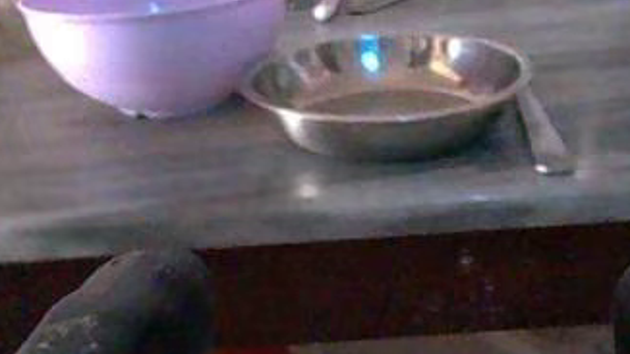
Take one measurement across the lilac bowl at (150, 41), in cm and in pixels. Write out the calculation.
True size ~ 12.1 cm
Endpoints: (42, 52), (278, 29)
Size in pixels = sqrt((278 - 42)**2 + (52 - 29)**2) = 237 px
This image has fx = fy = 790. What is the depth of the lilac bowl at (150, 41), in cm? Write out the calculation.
Distance from the camera = focal length * true size / size in pixels = 790 * 12.1 / 237 = 40.3 cm
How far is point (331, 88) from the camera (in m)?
0.432
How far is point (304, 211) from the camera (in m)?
0.332
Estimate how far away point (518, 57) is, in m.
0.396
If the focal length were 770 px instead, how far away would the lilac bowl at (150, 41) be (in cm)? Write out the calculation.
Distance from the camera = focal length * true size / size in pixels = 770 * 12.1 / 237 = 39.3 cm
